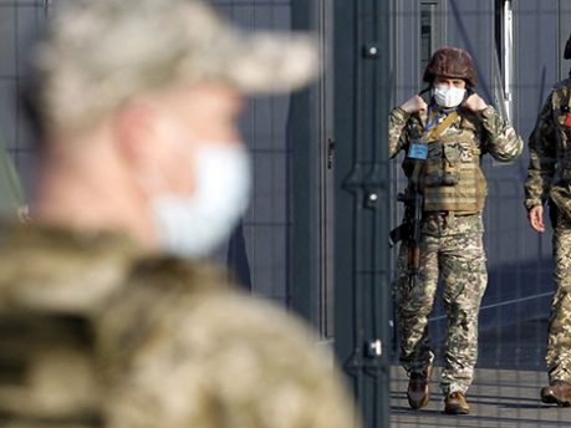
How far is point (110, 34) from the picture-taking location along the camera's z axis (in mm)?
4269

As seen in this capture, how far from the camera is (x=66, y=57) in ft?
13.9

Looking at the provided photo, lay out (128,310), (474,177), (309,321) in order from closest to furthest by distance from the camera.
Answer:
1. (128,310)
2. (309,321)
3. (474,177)

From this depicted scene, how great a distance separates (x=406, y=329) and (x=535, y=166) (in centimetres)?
142

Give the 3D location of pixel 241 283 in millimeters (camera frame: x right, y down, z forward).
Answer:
(-191, 304, 18490)

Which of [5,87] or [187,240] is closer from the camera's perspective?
[187,240]

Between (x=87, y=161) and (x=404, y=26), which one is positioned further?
(x=404, y=26)

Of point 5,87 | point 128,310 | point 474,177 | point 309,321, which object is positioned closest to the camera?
point 128,310

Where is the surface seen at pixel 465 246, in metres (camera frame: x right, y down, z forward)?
(1.07, 0.20, 24.86)

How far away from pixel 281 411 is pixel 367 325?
799 centimetres

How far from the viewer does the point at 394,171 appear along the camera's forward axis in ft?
88.7

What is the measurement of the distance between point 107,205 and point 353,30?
7.86 metres

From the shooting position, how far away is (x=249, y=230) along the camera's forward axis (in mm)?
19287

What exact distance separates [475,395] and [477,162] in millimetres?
3072

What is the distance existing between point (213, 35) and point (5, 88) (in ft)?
35.9

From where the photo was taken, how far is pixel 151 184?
431 centimetres

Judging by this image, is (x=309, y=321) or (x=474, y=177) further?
(x=474, y=177)

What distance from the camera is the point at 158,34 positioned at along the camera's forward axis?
170 inches

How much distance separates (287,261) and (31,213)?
27.2ft

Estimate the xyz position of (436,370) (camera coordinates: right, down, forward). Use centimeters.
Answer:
(102, 106, 2844)

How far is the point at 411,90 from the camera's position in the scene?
25677mm

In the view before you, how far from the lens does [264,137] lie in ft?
70.1

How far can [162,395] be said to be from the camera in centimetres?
402
